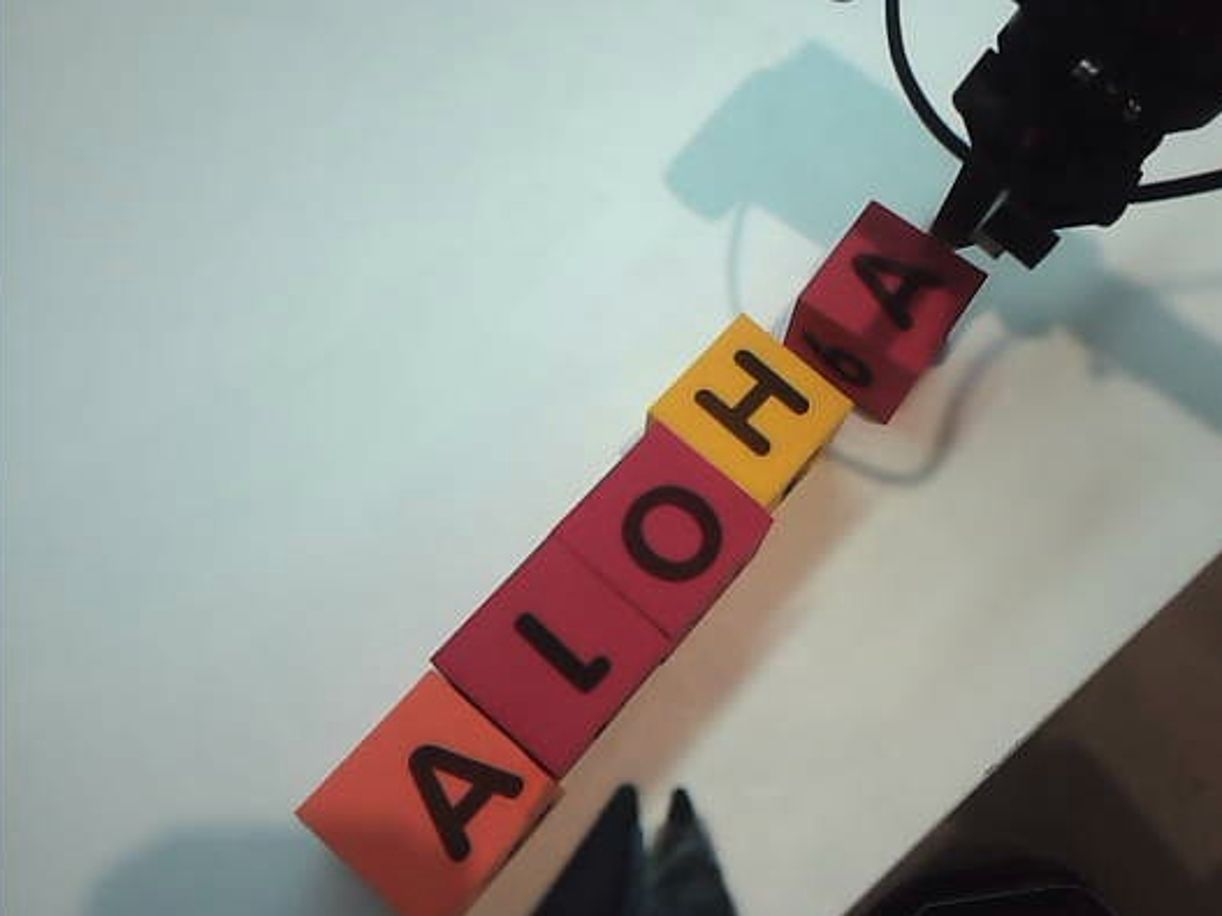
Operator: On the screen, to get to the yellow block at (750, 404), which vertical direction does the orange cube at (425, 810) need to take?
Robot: Up
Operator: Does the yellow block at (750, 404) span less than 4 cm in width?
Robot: No
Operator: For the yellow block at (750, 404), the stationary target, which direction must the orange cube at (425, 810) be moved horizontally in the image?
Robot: Right
